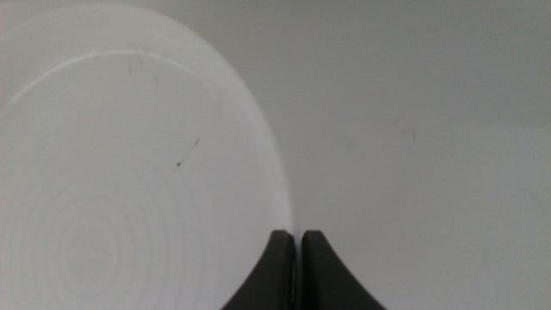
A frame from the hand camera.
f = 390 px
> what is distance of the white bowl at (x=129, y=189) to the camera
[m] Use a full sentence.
The camera sees the white bowl at (x=129, y=189) at a depth of 0.162 metres.
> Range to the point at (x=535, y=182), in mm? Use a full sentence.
From the viewpoint of this photo, the point at (x=535, y=182) is 210 millimetres away.
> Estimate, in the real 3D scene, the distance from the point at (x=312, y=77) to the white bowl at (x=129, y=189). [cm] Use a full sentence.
A straight line from the point at (x=312, y=77) to the white bowl at (x=129, y=189) would be 13.8 centimetres long.
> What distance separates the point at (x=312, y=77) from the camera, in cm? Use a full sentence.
The distance between the lens and the point at (x=312, y=77) is 25.1 centimetres.
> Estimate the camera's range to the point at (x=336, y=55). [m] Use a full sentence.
The distance from the camera to the point at (x=336, y=55) is 0.251 metres.
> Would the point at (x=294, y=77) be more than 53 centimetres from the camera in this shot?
nope
